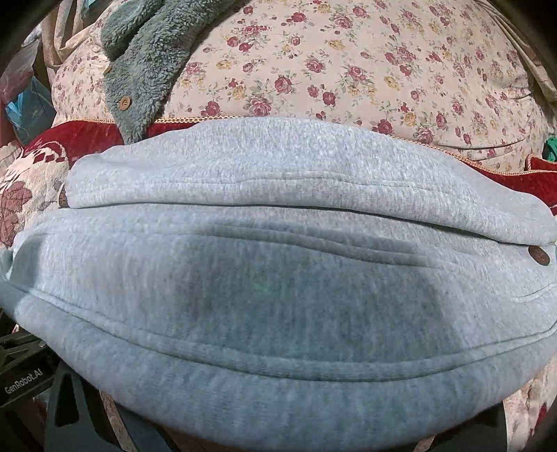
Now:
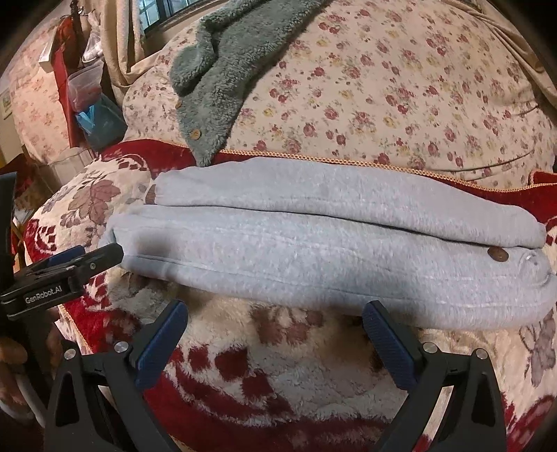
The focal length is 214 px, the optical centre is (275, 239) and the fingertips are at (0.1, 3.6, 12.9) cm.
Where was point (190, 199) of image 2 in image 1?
[100, 193]
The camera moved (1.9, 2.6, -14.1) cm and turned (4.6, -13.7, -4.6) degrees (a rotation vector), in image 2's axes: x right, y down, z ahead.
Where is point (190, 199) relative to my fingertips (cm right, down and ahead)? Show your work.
Match in image 1: (100, 193)
Lens distortion: too large to triangulate
Depth ≈ 32.5 cm
Right of the camera ≈ -13.8 cm
Down from the camera ≈ -6.6 cm
From the fingertips = (right, down, depth) - fingertips = (-13.8, -6.6, 32.5) - (0.1, 3.6, 12.9) = (-13.9, -10.2, 19.6) cm
Would closing now pinch that exact spot? no
